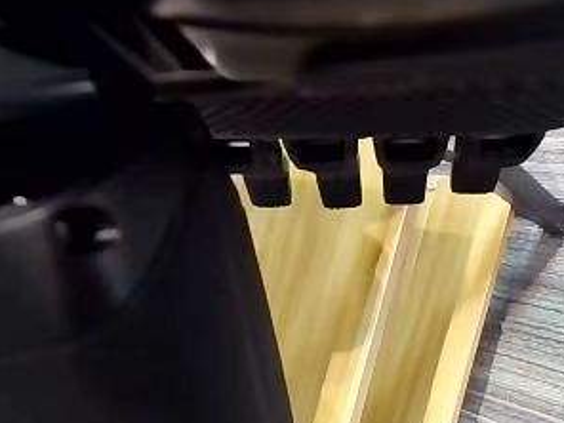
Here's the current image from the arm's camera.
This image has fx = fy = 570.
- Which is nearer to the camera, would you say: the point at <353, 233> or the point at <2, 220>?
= point at <2, 220>
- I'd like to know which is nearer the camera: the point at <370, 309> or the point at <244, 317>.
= point at <244, 317>
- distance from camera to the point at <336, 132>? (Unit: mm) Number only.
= 80
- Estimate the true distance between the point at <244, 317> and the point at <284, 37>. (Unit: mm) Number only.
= 32
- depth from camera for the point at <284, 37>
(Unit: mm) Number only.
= 60
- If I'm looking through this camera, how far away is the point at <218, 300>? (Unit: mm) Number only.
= 67
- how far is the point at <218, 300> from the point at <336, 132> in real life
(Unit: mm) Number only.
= 29
